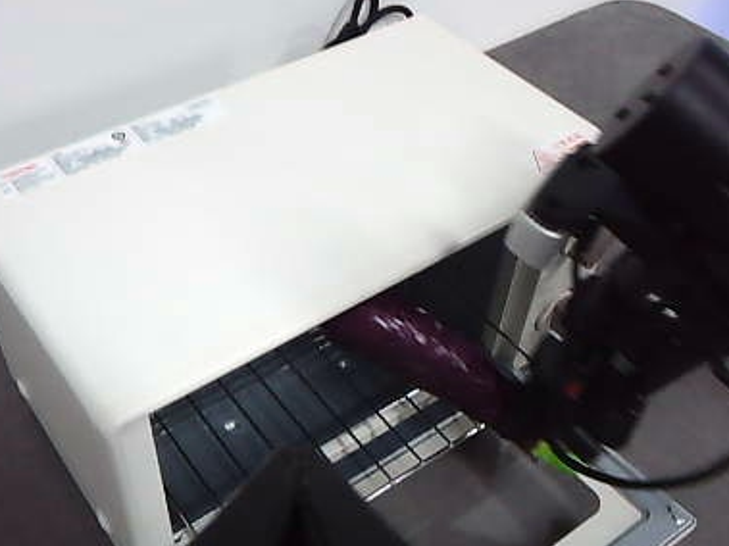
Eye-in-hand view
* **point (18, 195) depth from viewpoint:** 492 millimeters
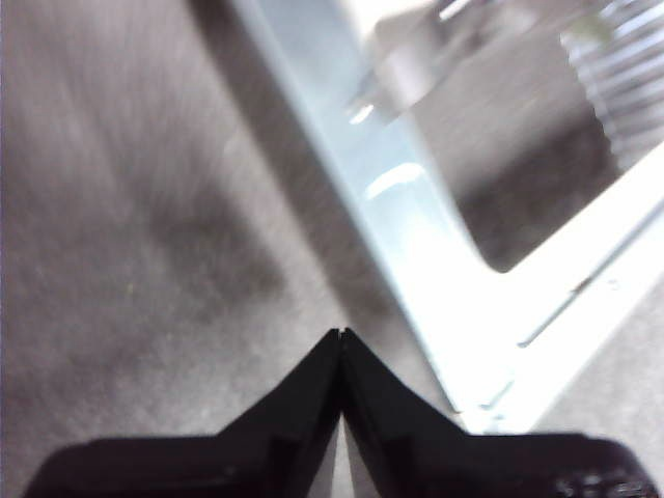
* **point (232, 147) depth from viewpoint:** 157 millimeters
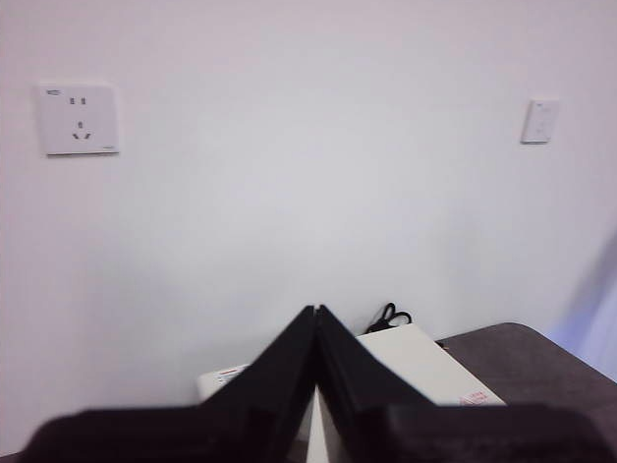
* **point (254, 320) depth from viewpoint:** 831 millimeters
